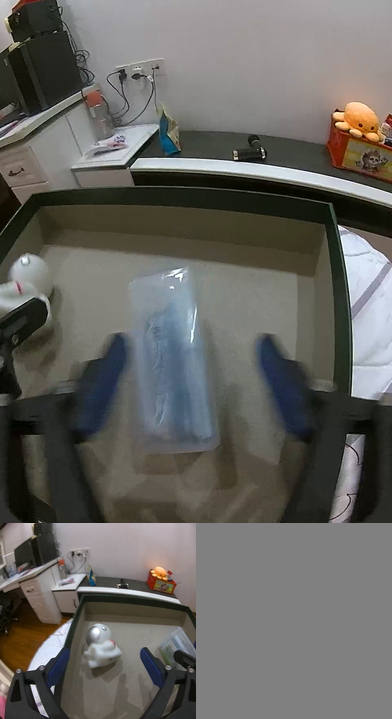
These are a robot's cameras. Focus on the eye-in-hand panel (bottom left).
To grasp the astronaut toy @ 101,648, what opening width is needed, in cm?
About 4.7 centimetres.
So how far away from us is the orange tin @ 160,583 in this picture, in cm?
About 83.0 centimetres.
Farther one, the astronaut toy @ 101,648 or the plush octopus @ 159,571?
The plush octopus.
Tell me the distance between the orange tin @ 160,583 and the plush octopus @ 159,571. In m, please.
About 0.139 metres.
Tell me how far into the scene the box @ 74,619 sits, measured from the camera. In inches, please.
About 6.0 inches.
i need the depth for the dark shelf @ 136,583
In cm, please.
About 99.7 centimetres.
